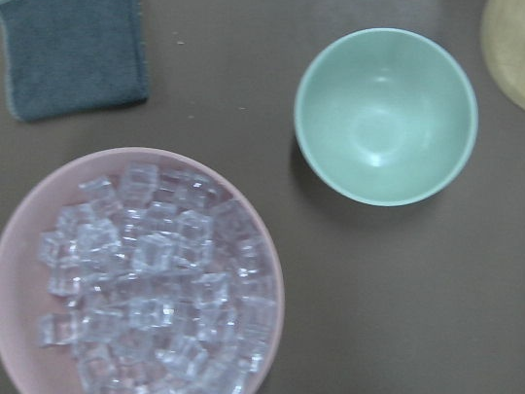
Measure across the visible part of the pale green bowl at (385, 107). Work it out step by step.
Actual span ≈ 13.5 cm
Edge pixels: (295, 117), (476, 117)
Apparent span = 476 - 295 = 181 px
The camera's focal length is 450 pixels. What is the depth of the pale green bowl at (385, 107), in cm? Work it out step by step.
Depth = focal length × actual span / apparent span = 450 × 13.5 / 181 = 33.6 cm
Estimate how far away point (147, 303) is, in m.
0.32
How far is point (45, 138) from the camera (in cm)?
38.7
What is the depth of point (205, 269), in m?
0.33
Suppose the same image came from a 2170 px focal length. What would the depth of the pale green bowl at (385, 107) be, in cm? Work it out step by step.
Depth = focal length × actual span / apparent span = 2170 × 13.5 / 181 = 161.9 cm
